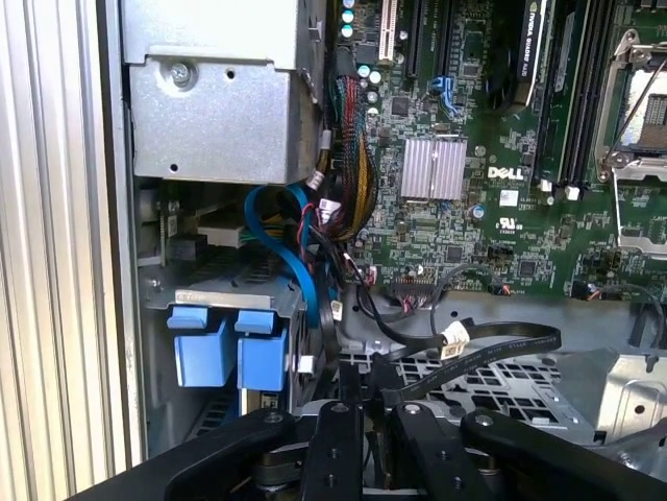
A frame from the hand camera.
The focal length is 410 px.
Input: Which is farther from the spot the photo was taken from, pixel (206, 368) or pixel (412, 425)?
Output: pixel (206, 368)
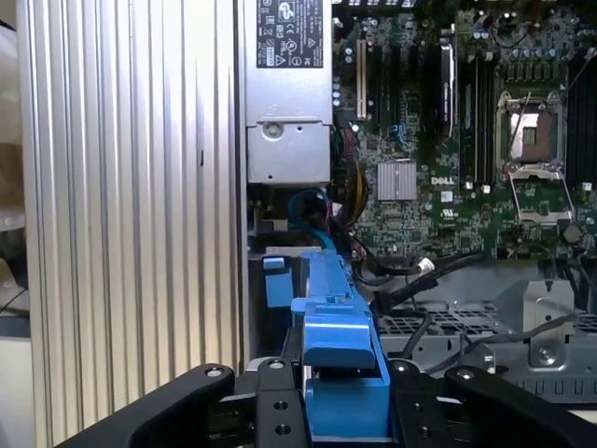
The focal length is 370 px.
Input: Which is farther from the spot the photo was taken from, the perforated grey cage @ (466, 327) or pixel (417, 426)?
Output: perforated grey cage @ (466, 327)
